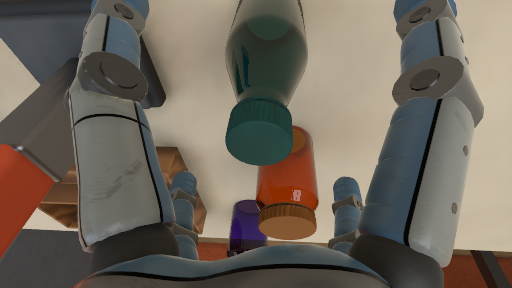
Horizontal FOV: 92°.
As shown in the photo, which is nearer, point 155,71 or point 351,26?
point 351,26

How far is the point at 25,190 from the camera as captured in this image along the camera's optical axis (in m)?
0.164

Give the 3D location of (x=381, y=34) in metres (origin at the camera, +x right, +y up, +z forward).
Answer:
(0.119, 0.104, 0.234)

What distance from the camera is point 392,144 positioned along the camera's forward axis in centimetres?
5.4

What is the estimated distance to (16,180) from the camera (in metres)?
0.158

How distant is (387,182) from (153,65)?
0.277 metres

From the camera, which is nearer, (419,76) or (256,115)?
(419,76)

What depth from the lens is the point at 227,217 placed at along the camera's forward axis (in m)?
0.559

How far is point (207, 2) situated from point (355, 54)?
15.2cm

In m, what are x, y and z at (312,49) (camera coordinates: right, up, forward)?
(0.057, 0.096, 0.250)

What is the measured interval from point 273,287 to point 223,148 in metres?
0.351

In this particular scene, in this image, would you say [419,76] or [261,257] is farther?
[419,76]

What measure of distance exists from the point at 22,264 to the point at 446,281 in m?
3.342

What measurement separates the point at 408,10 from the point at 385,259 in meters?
0.075

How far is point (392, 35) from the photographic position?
0.768 feet

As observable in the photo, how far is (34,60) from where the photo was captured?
0.243m

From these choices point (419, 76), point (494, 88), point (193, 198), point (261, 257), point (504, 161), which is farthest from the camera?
point (504, 161)

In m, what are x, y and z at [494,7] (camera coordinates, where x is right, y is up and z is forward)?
(0.204, 0.116, 0.211)

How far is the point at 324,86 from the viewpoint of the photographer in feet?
0.924

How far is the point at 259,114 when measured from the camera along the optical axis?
113 mm

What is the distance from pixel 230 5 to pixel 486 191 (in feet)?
1.624

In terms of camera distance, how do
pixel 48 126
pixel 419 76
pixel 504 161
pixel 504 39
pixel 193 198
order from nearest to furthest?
1. pixel 419 76
2. pixel 193 198
3. pixel 48 126
4. pixel 504 39
5. pixel 504 161

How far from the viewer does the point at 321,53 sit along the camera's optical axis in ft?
0.828
